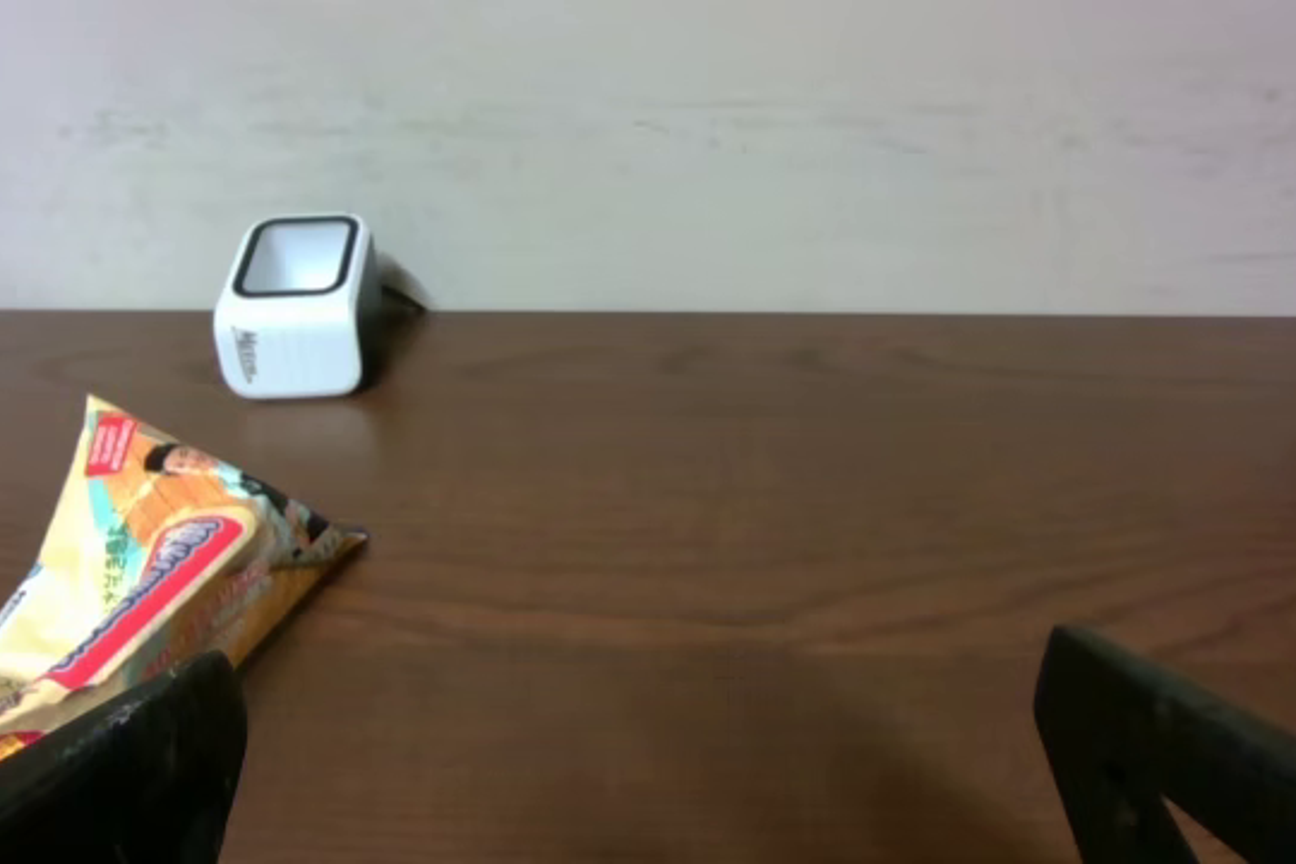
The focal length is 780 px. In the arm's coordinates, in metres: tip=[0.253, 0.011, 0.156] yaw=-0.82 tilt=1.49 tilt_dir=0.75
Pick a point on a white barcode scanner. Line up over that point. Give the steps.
White barcode scanner: pixel (298, 308)
Where the gripper would land: below the image
Gap right in the image: about -0.198 m
Gap up in the image: about 0.374 m
Image right, in the arm's axes = (cos(yaw), sin(yaw)) = (cos(-0.82), sin(-0.82)) = (0.682, -0.731)
Image up, in the arm's axes = (-sin(yaw), cos(yaw)) = (0.731, 0.682)
Move = gap right * image right + gap up * image up = -0.198 * (0.682, -0.731) + 0.374 * (0.731, 0.682) = (0.138, 0.400) m
Goal = tip + move = (0.253, 0.011) + (0.138, 0.400) = (0.391, 0.411) m
Distance to move = sqrt(0.138^2 + 0.400^2) = 0.423 m
Lined up already (within 0.02 m)? 0.423 >= 0.02, so no
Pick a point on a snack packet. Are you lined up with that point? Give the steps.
Snack packet: pixel (186, 553)
Where the gripper would land: below the image
Gap right in the image: about -0.166 m
Gap up in the image: about 0.162 m
Image right, in the arm's axes = (cos(yaw), sin(yaw)) = (cos(-0.82), sin(-0.82)) = (0.682, -0.731)
Image up, in the arm's axes = (-sin(yaw), cos(yaw)) = (0.731, 0.682)
Move = gap right * image right + gap up * image up = -0.166 * (0.682, -0.731) + 0.162 * (0.731, 0.682) = (0.005, 0.232) m
Goal = tip + move = (0.253, 0.011) + (0.005, 0.232) = (0.258, 0.243) m
Distance to move = sqrt(0.005^2 + 0.232^2) = 0.232 m
Lined up (within 0.02 m)? 0.232 >= 0.02, so no
